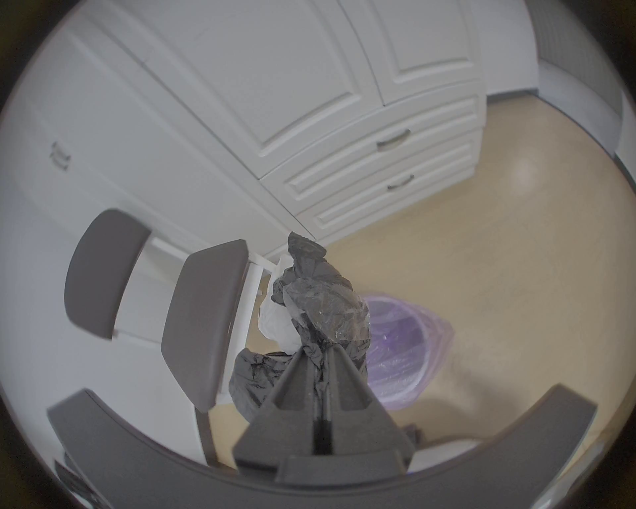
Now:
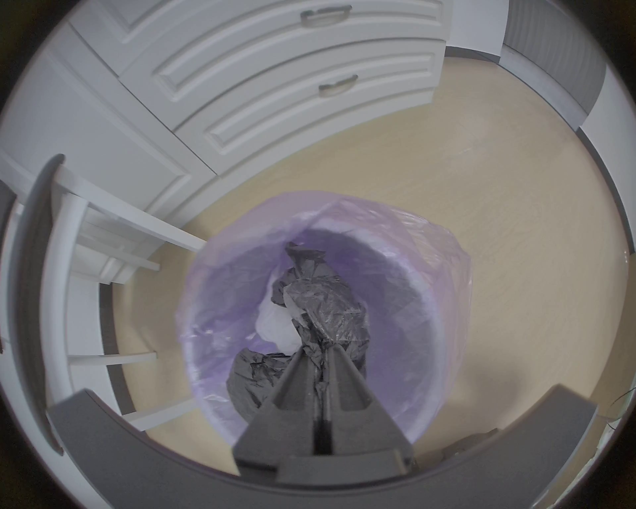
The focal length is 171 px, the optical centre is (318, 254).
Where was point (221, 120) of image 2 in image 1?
[324, 210]
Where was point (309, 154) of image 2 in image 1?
[379, 228]
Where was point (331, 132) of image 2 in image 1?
[394, 210]
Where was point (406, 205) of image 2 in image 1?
[443, 271]
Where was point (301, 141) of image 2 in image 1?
[374, 218]
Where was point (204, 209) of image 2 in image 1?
hidden
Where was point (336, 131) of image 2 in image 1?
[398, 209]
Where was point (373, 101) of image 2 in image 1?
[425, 186]
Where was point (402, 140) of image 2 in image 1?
[446, 217]
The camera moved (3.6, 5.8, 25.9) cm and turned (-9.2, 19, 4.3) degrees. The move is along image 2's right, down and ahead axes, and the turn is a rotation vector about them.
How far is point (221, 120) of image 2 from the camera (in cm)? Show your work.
Match in image 1: (324, 210)
Lens distortion: too large to triangulate
Depth: about 29.6 cm
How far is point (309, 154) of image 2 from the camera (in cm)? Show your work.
Match in image 1: (379, 228)
Lens distortion: too large to triangulate
Depth: about 47.3 cm
